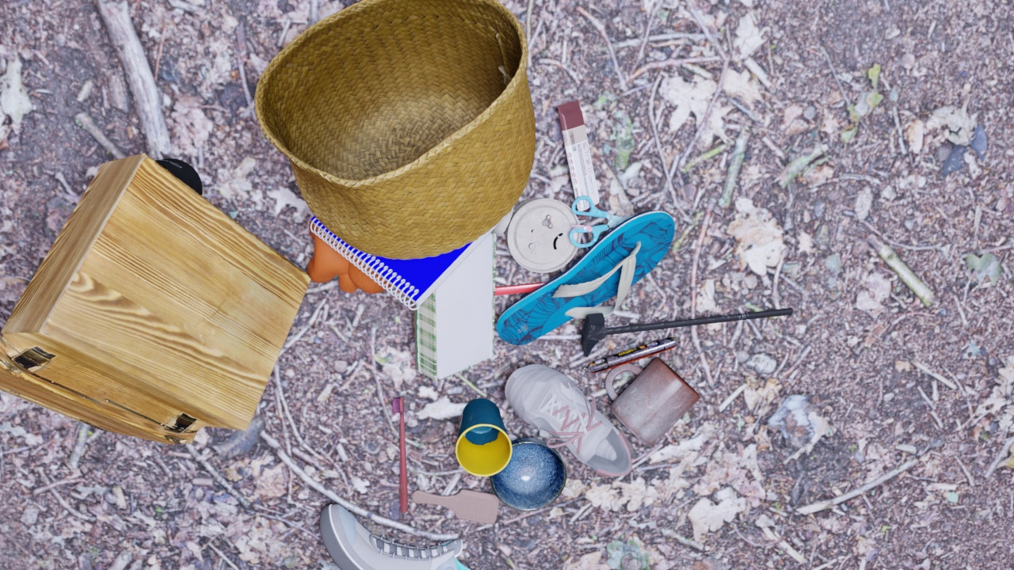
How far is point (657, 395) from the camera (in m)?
1.03
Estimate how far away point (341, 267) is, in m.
0.95
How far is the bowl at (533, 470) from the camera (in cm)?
110.4
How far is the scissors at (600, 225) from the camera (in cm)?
102.2
